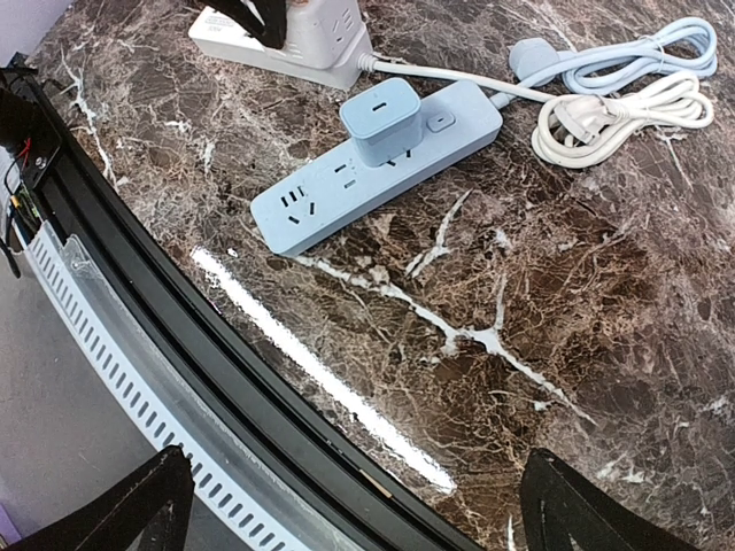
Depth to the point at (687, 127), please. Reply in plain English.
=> Depth: 22.7 centimeters.
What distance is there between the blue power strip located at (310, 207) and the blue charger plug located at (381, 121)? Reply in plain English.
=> I get 7.3 centimeters.
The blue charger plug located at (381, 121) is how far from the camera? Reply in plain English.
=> Roughly 19.7 centimeters.
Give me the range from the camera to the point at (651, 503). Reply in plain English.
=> That's 20.6 centimeters.
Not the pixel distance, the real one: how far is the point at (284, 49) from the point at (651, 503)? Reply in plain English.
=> Around 42.3 centimeters.
